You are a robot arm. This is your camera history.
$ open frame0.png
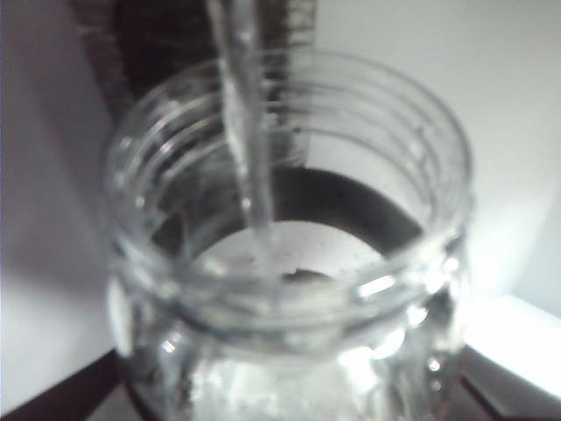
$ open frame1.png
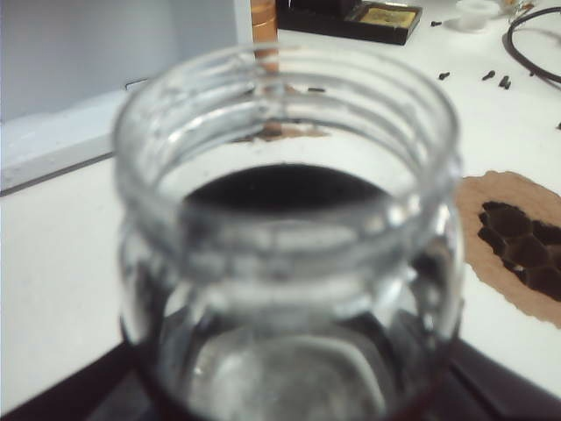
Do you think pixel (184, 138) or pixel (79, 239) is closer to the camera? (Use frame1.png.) pixel (79, 239)
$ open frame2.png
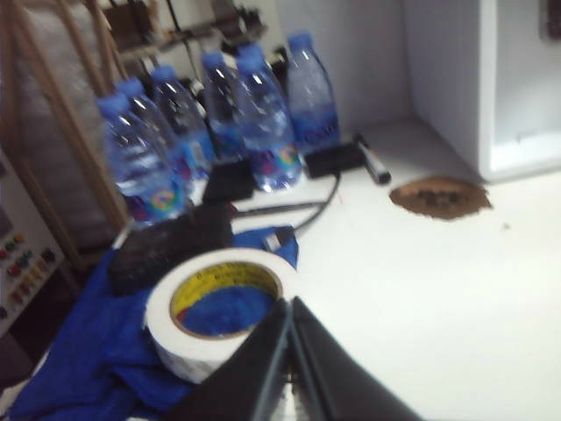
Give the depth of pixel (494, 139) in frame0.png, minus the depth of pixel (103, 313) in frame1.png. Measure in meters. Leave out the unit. -0.033
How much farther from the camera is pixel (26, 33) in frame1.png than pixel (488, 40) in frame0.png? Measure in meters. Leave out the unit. 0.075
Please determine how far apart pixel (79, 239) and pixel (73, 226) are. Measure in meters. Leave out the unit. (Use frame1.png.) 0.013
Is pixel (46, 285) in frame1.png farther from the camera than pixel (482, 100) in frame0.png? Yes.
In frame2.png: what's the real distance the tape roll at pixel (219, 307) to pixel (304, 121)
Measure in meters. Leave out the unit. 0.322
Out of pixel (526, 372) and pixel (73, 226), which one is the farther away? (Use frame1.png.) pixel (73, 226)
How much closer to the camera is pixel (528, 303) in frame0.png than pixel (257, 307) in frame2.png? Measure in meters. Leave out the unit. 0.087
